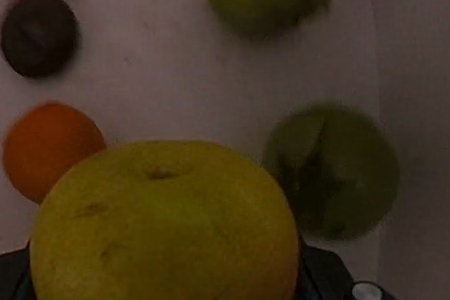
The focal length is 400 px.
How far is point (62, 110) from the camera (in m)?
0.160
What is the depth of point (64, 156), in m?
0.154
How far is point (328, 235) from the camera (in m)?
0.142
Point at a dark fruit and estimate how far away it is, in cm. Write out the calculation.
Pixel: (41, 28)
Endpoints: (10, 65), (69, 6)
Apparent size = √((69 − 10)² + (65 − 6)²) = 83 px
Real size ≈ 3.8 cm
Distance = focal length × real size / apparent size = 400 × 3.8 / 83 = 18.3 cm
